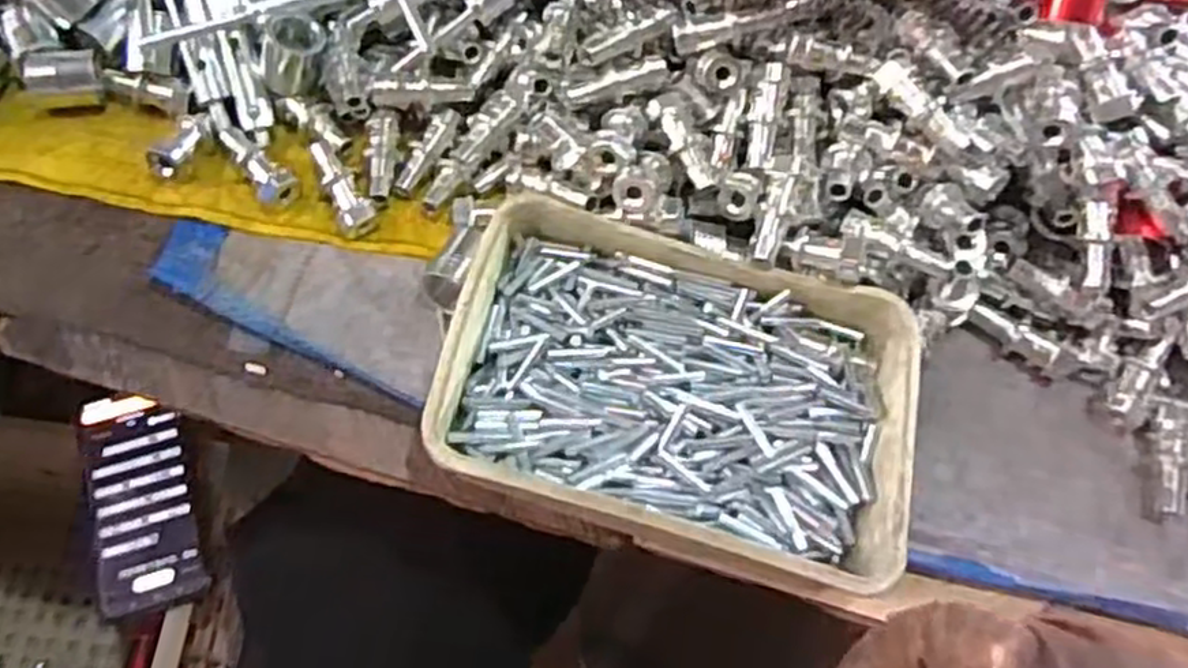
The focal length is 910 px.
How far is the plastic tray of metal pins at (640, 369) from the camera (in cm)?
40.5
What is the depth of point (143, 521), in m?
0.64
